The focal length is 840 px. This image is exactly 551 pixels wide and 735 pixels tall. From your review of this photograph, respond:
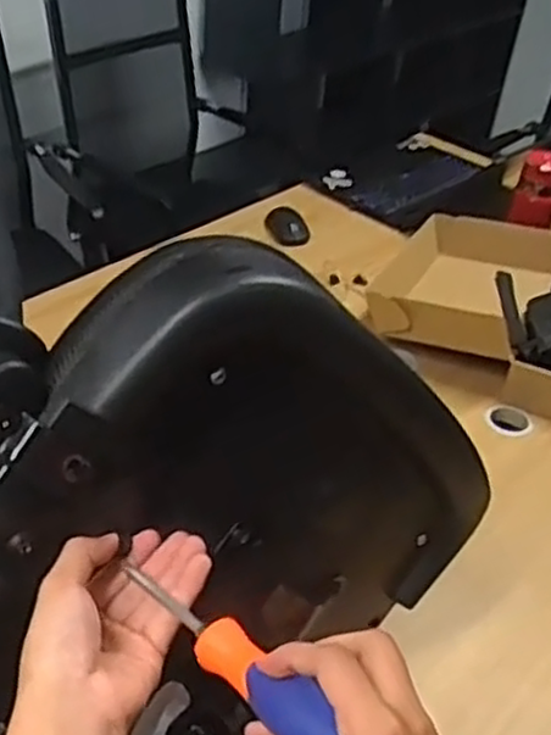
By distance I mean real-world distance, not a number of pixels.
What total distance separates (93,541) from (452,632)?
1.949 feet

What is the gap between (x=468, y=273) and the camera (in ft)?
4.88

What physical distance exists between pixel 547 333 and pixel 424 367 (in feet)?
0.61

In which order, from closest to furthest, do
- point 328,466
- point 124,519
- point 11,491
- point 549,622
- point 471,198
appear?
point 11,491, point 124,519, point 328,466, point 549,622, point 471,198

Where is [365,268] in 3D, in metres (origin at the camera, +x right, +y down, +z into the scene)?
(0.157, -0.166, 1.538)

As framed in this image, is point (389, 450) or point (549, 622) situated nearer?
point (389, 450)

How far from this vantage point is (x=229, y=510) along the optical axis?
0.53 m

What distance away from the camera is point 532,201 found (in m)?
1.50

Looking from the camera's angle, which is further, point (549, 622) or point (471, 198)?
point (471, 198)

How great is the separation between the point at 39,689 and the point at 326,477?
0.28 m

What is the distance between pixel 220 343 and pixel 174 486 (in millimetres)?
94

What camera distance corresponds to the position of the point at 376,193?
1.81 meters

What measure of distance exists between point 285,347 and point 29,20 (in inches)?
84.86

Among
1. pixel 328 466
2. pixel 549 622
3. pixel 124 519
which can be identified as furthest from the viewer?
pixel 549 622

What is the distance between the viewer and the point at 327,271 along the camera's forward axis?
1549mm

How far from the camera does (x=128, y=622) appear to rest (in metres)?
0.45

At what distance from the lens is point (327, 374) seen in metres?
0.52

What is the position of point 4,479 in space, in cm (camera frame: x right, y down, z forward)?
(-14.3, 5.9, 43.8)

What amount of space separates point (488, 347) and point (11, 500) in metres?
0.96

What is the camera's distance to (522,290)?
141.8 cm

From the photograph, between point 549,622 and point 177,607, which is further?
point 549,622

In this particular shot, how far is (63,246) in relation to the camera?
2.36 m

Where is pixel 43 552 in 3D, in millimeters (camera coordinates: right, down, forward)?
(-128, 102, 453)
